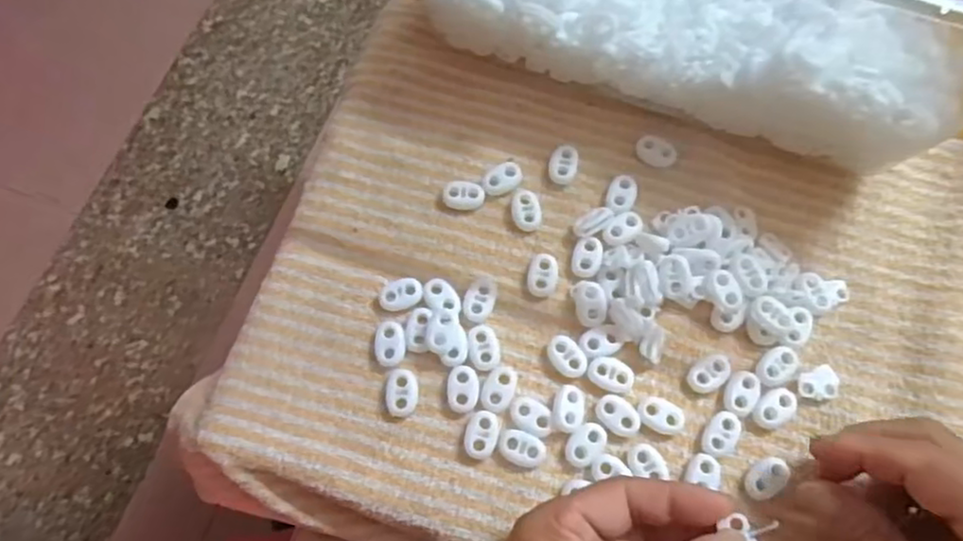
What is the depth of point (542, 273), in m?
0.342
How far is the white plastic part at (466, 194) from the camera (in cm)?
35.9
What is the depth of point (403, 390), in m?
0.323
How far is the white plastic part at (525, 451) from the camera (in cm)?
31.8
